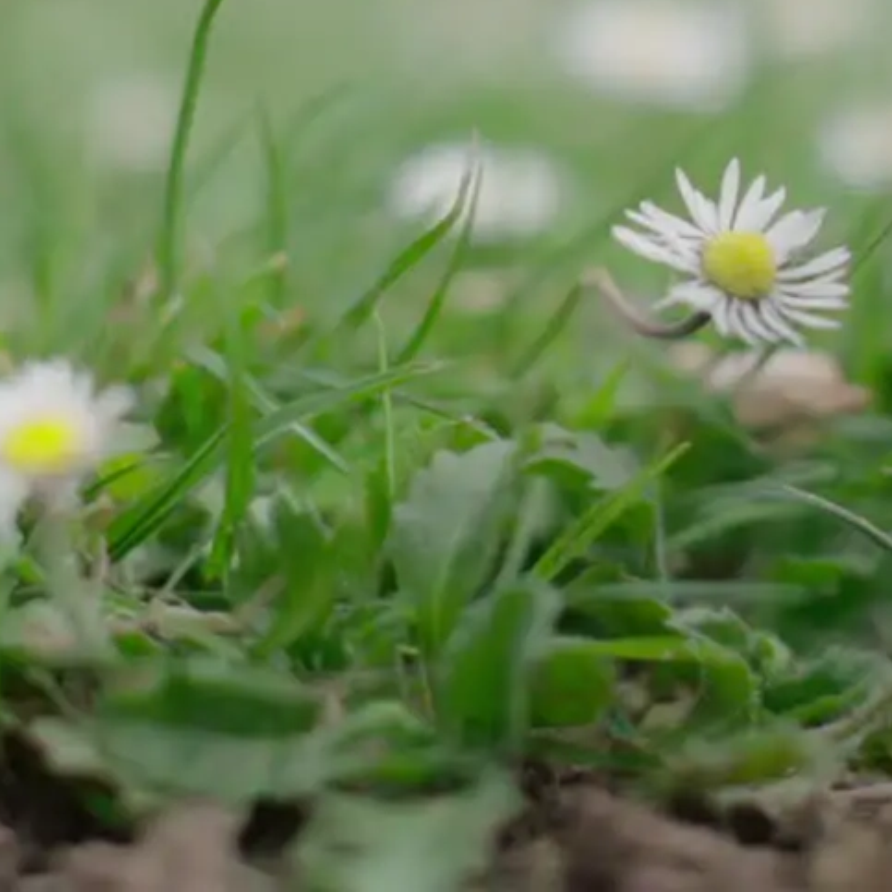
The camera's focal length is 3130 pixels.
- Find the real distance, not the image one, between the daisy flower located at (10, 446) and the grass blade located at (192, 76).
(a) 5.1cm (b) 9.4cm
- (a)
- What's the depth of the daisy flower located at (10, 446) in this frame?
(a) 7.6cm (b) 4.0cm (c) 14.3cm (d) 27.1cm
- (d)
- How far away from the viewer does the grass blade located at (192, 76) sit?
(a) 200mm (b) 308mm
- (b)
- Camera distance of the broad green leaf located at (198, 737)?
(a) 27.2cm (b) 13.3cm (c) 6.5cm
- (a)
